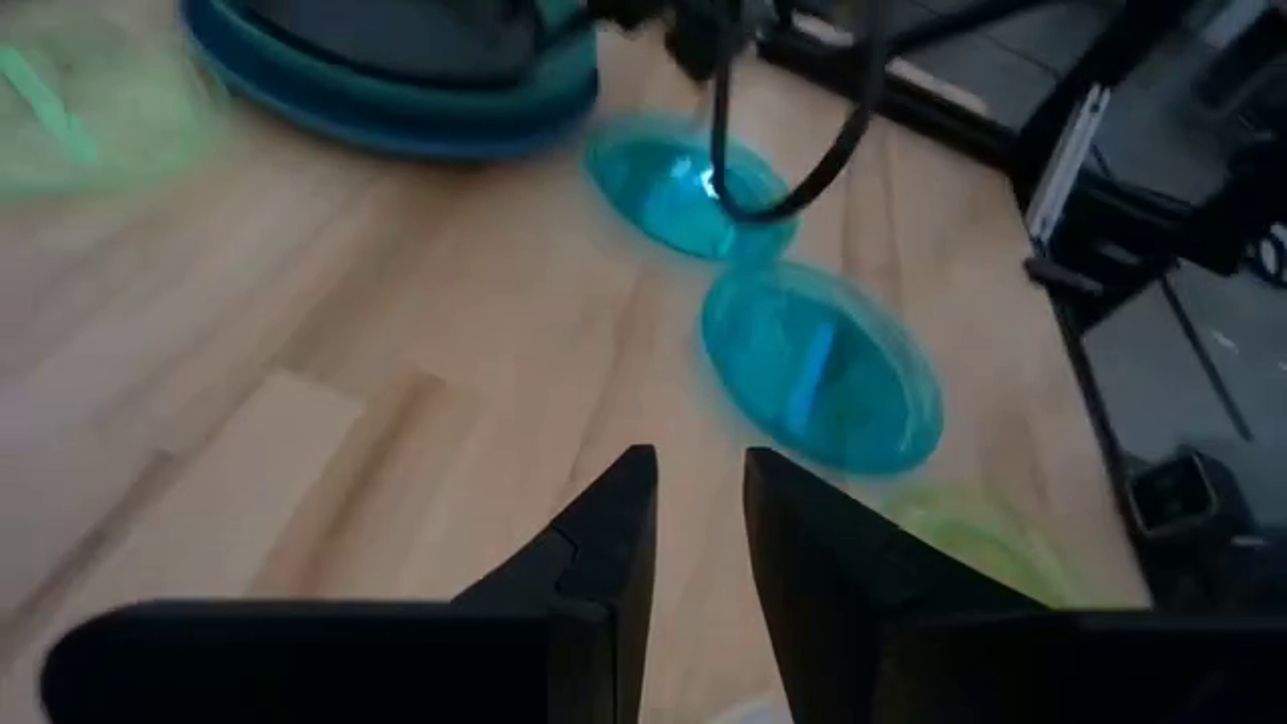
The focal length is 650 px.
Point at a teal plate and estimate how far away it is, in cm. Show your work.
Location: (825, 371)
Edges: (720, 279), (924, 457)
Size in the image = √((924 - 720)² + (457 - 279)²) = 271 px
True size ≈ 15.9 cm
Distance from the camera = focal length · true size / size in the image = 650 · 15.9 / 271 = 38.1 cm
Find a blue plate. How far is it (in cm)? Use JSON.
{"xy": [306, 101], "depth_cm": 35.7}
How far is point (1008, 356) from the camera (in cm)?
47.3
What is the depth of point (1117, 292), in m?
0.721
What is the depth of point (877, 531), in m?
0.074
